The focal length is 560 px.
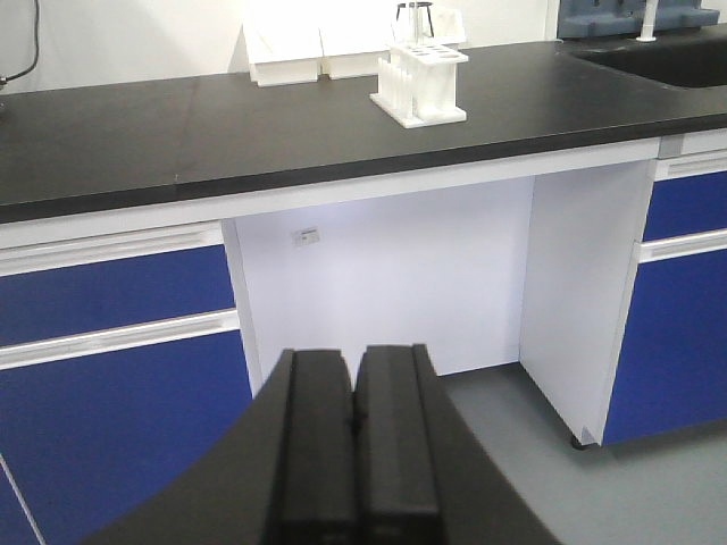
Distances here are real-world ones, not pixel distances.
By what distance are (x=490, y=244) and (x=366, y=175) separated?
2.070ft

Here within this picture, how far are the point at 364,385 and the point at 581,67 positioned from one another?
47.55 inches

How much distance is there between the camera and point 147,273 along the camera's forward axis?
763 mm

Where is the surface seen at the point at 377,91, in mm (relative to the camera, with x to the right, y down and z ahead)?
(52, -302, 1085)

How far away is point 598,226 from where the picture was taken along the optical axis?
1.027 m

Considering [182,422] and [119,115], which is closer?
[182,422]

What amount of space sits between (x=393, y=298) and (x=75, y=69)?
0.909 m

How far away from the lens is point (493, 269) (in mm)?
1332

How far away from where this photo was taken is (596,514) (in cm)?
107.7

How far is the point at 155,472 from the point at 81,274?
1.241ft

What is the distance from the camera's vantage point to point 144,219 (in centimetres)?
72.3

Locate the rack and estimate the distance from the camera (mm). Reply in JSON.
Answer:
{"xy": [419, 83], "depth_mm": 863}

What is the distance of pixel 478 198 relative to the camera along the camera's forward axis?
48.65 inches

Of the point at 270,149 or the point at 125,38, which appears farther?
the point at 125,38

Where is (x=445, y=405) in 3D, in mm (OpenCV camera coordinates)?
(16, 27, 94)

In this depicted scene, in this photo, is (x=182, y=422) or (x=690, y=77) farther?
(x=690, y=77)

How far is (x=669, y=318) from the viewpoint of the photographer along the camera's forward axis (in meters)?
1.003

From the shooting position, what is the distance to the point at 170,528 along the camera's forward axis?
63 mm
